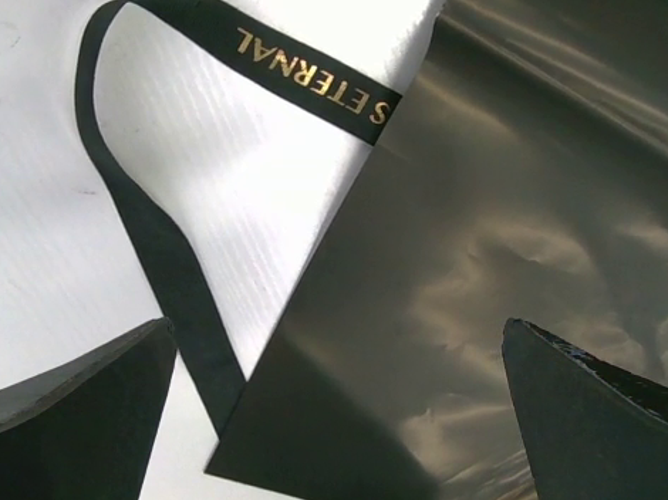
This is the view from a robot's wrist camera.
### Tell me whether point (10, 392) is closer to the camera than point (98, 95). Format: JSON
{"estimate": true}

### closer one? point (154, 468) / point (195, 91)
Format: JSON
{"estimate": "point (195, 91)"}

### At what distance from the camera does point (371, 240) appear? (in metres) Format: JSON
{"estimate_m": 0.264}

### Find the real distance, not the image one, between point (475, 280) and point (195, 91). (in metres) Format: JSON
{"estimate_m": 0.160}

